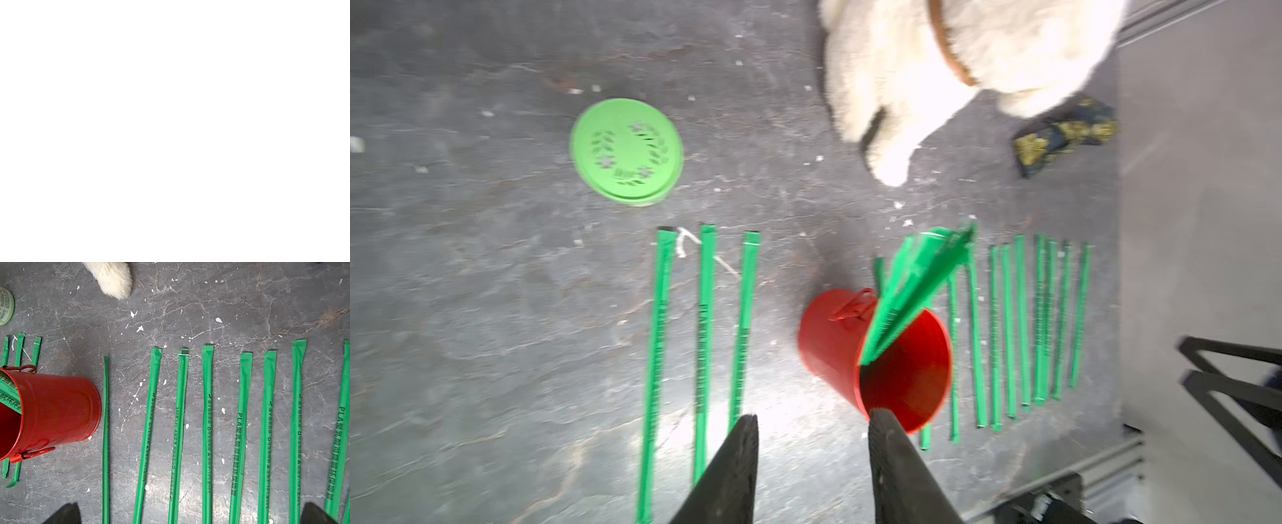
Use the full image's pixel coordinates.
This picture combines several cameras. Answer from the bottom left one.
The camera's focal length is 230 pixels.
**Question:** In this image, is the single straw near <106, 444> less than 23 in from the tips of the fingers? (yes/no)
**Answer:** yes

